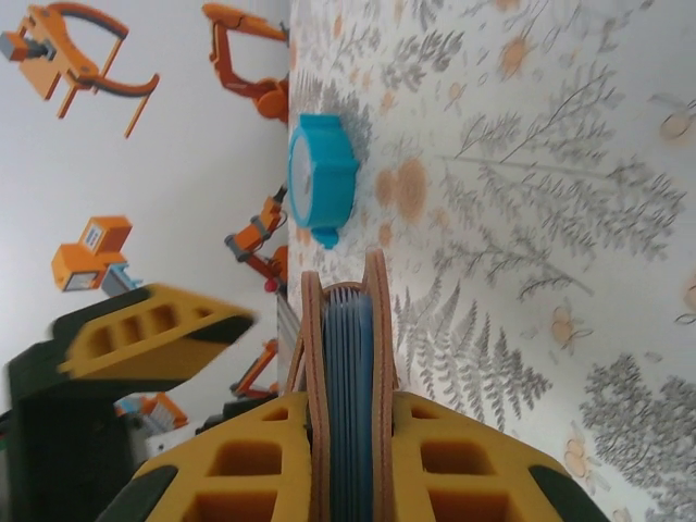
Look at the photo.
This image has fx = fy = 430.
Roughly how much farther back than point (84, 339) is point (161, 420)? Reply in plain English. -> 62.6cm farther.
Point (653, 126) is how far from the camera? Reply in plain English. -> I'd estimate 15.1cm.
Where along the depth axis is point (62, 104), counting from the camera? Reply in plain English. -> That's 58.3cm.
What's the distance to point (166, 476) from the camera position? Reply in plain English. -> Estimated at 6.1cm.
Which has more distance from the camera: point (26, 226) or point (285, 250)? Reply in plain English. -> Probably point (285, 250).
